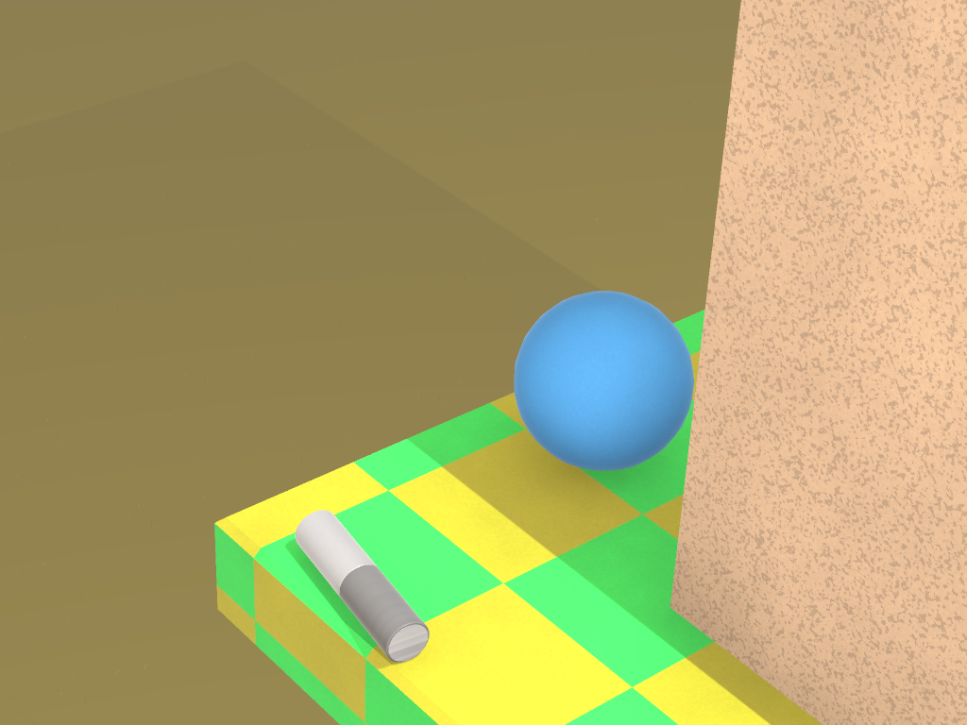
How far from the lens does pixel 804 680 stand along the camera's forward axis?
17.44 inches

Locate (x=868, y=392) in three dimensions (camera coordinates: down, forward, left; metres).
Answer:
(0.006, 0.399, -0.072)

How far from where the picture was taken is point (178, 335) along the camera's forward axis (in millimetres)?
2223

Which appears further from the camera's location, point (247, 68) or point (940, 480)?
point (247, 68)

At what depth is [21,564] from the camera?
190.4 cm

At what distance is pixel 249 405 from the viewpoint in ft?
6.966

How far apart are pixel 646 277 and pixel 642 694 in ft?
6.313

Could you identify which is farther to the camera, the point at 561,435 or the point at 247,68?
the point at 247,68

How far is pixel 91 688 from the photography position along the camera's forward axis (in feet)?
5.818

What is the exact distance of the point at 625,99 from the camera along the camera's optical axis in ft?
8.929

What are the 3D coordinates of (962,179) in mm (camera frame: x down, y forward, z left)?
(-31, 364, -82)

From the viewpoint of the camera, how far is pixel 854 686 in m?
0.431

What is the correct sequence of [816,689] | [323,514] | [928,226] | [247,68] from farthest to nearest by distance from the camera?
1. [247,68]
2. [323,514]
3. [816,689]
4. [928,226]

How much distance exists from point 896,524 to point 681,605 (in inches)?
3.00

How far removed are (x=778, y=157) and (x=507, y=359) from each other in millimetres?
1815

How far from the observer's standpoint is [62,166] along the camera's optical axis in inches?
98.99

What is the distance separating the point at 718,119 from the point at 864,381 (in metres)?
2.319
